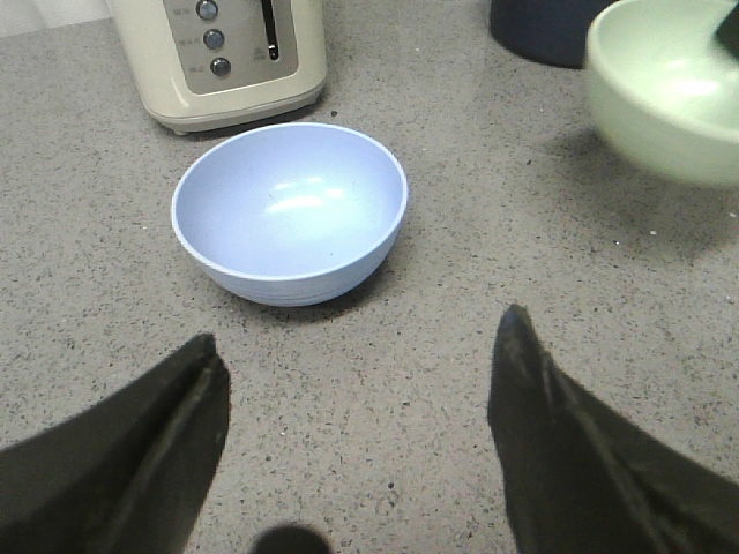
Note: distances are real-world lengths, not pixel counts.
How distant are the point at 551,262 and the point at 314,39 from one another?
240mm

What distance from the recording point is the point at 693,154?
0.271 metres

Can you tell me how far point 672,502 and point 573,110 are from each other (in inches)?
17.39

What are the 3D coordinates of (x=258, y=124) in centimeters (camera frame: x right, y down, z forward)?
(-9.1, -10.5, 46.3)

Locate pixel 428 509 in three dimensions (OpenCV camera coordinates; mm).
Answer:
(26, 115, 258)

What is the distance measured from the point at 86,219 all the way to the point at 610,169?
369mm

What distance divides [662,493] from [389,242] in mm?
246

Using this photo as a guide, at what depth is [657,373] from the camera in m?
0.298

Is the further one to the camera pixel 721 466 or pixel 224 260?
pixel 224 260

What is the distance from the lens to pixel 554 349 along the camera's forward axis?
0.310m

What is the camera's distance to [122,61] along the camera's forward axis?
1.785ft

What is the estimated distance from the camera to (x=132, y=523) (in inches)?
2.78

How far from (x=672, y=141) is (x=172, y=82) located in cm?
32.2

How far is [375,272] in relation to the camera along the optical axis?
355mm

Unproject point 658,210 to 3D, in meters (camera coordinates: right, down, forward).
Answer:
(0.190, -0.028, 0.378)

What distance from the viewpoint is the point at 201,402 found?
0.317 ft

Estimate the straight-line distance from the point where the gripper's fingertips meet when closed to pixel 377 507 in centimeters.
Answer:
16.5

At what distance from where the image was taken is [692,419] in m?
0.281

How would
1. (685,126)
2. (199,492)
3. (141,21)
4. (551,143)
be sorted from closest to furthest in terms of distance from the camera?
(199,492) → (685,126) → (141,21) → (551,143)

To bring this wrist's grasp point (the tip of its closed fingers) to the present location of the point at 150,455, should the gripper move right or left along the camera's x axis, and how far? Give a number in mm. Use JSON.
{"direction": "left", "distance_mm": 29}

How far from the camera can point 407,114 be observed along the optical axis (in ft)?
1.539

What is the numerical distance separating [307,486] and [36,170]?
1.078ft

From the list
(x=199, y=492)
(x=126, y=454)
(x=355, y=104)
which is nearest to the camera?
(x=126, y=454)

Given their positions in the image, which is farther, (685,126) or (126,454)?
(685,126)

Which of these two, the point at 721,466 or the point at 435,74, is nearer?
the point at 721,466

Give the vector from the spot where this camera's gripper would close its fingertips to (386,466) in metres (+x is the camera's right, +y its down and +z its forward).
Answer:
(0.008, 0.068, 0.155)

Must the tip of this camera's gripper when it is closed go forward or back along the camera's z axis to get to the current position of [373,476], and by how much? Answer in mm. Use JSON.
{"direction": "forward", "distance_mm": 153}
